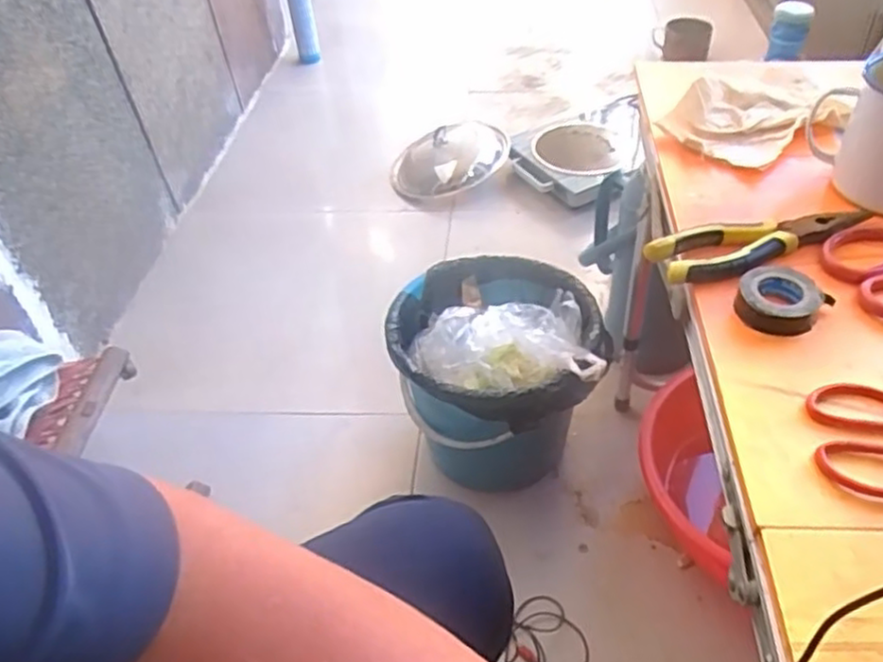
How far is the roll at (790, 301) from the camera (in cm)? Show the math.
Opposite edges: (733, 301), (834, 301)
Real size across the line of sight ≈ 7.0 cm
Apparent size = 834 − 733 = 101 px
Focal length ≈ 700 px
Depth = focal length × real size / apparent size = 700 × 7.0 / 101 = 48.5 cm
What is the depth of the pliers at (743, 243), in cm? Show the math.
Opposite edges: (644, 259), (870, 214)
Real size across the line of sight ≈ 17.7 cm
Apparent size = √((870 − 644)² + (259 − 214)²) = 230 px
Depth = focal length × real size / apparent size = 700 × 17.7 / 230 = 53.9 cm
